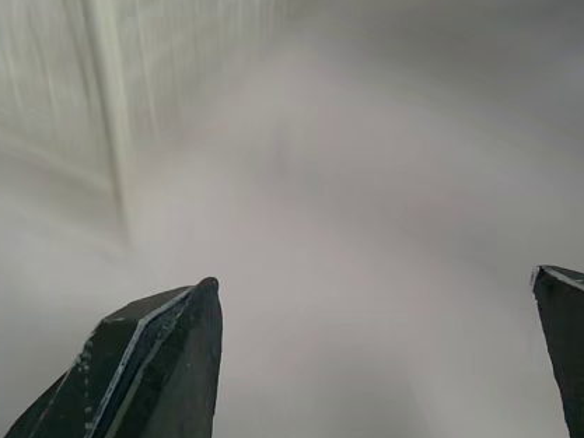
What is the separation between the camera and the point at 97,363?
0.215ft

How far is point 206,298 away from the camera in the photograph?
0.289ft

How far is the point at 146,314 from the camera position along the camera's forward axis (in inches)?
2.97

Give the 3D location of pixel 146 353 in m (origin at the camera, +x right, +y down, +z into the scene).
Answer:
(-0.018, 0.017, 0.067)

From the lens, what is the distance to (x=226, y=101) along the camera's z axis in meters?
0.242

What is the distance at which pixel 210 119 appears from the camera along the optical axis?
0.233 meters

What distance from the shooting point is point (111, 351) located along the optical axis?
6.7cm

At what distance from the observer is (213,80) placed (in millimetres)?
252

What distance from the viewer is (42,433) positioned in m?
0.059

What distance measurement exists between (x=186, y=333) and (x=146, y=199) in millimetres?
131

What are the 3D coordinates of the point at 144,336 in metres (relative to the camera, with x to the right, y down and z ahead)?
(-0.019, 0.015, 0.070)

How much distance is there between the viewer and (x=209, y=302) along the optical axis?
0.296ft

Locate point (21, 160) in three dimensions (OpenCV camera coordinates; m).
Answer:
(-0.097, -0.021, 0.204)
